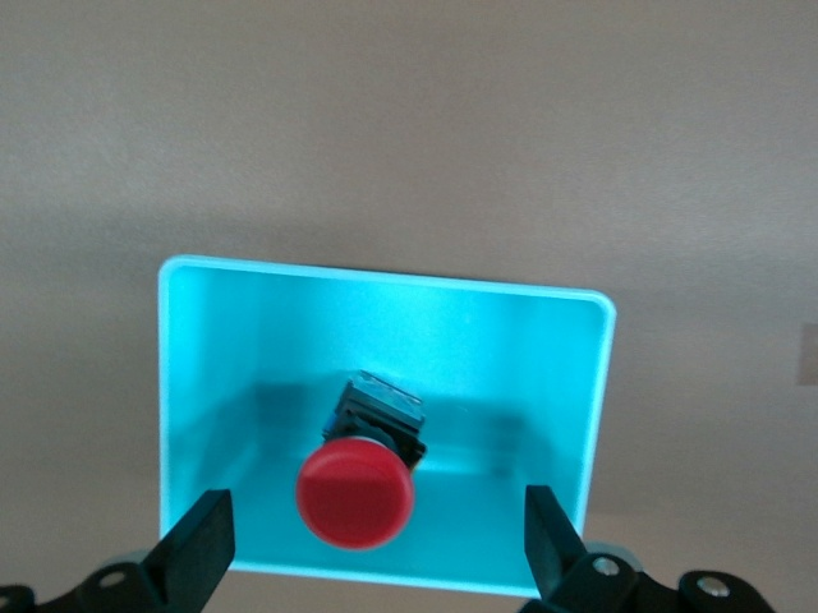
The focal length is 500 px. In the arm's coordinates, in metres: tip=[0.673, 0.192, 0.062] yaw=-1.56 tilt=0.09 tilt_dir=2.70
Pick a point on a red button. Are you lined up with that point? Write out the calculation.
Red button: at (353, 488)
Where the gripper would land: (381, 499)
Offset right in the picture ≈ -0.007 m
Offset up in the picture ≈ 0.008 m
Picture right, in the arm's axes = (cos(yaw), sin(yaw)) = (cos(-1.56), sin(-1.56)) = (0.011, -1.000)
Picture up, in the arm's axes = (-sin(yaw), cos(yaw)) = (1.000, 0.011)
Move = offset right × picture right + offset up × picture up = -0.007 × (0.011, -1.000) + 0.008 × (1.000, 0.011) = (0.008, 0.007) m
Target = tip + move = (0.673, 0.192) + (0.008, 0.007) = (0.681, 0.199) m
Length of the move = √(0.008² + 0.007²) = 0.011 m
Lined up (within 0.02 m)? 0.011 < 0.02, so yes
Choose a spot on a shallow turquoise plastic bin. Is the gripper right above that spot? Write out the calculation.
Shallow turquoise plastic bin: at (262, 341)
Where the gripper would land: (381, 499)
Offset right in the picture ≈ -0.061 m
Offset up in the picture ≈ 0.039 m
Picture right, in the arm's axes = (cos(yaw), sin(yaw)) = (cos(-1.56), sin(-1.56)) = (0.011, -1.000)
Picture up, in the arm's axes = (-sin(yaw), cos(yaw)) = (1.000, 0.011)
Move = offset right × picture right + offset up × picture up = -0.061 × (0.011, -1.000) + 0.039 × (1.000, 0.011) = (0.038, 0.061) m
Target = tip + move = (0.673, 0.192) + (0.038, 0.061) = (0.711, 0.253) m
Length of the move = √(0.038² + 0.061²) = 0.072 m
Lined up (within 0.02 m)? 0.072 ≥ 0.02, so no
